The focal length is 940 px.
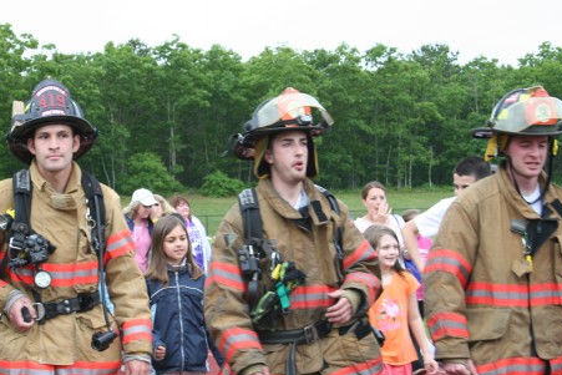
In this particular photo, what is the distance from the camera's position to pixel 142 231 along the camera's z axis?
11.6 meters

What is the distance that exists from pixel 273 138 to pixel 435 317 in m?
1.33

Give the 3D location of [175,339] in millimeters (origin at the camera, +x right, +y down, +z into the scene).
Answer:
(-787, 1131, 6970)

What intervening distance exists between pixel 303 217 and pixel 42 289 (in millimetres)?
1464

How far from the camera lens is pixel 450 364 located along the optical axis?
16.5 ft

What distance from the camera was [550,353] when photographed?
5.12 meters

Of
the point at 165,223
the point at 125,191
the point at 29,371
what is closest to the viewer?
the point at 29,371

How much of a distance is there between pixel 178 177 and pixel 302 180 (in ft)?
225

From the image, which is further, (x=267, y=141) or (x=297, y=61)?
(x=297, y=61)

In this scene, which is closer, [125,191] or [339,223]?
[339,223]

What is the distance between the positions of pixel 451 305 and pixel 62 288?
2098mm

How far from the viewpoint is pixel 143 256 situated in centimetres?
1123

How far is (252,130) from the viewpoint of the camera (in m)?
5.31

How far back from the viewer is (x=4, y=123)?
60.2 meters

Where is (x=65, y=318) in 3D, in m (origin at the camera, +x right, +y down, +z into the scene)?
(-1.17, 0.71, 5.04)

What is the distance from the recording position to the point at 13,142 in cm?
548

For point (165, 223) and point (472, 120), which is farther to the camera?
point (472, 120)

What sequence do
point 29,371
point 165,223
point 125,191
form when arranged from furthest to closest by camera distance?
point 125,191 → point 165,223 → point 29,371

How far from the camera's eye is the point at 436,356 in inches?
203

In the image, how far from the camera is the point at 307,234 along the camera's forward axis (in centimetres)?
516

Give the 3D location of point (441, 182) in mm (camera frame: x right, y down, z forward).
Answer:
(13038, -398, 77323)

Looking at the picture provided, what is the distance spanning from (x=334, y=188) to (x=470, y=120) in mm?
13407

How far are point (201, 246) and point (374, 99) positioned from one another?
6503 centimetres
